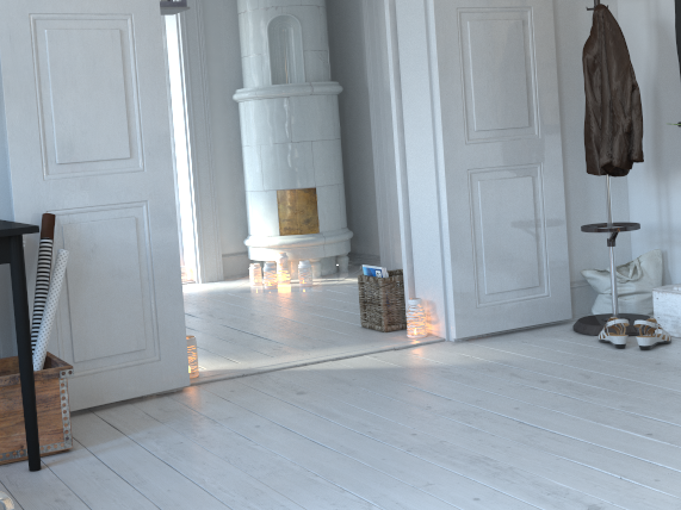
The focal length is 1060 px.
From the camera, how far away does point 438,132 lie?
4.72 metres

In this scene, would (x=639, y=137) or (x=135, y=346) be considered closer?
(x=135, y=346)

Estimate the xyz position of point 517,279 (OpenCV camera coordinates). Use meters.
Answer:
(0.80, 0.11, 4.95)

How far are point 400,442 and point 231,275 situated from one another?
441 centimetres

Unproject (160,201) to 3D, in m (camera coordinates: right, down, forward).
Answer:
(-0.70, -0.21, 4.06)

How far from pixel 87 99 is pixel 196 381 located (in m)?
1.23

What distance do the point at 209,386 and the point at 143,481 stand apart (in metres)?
1.18

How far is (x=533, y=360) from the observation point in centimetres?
439

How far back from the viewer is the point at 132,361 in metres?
4.03

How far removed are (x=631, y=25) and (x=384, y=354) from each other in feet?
6.68

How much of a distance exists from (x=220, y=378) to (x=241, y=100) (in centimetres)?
334

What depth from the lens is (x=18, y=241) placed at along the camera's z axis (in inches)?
124

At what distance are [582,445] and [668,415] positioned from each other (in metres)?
0.41

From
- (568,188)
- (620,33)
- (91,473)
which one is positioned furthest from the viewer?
(568,188)

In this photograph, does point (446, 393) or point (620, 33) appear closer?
point (446, 393)

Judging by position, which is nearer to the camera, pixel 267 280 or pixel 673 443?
pixel 673 443

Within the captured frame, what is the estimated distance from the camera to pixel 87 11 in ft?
12.6

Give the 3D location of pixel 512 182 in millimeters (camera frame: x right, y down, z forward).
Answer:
(779, -332, 4904)

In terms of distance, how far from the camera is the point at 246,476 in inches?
121

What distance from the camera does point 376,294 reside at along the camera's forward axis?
522 cm

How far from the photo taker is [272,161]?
23.6 ft

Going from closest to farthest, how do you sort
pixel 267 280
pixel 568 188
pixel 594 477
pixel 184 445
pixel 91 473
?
pixel 594 477, pixel 91 473, pixel 184 445, pixel 568 188, pixel 267 280

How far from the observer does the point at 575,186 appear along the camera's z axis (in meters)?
5.20
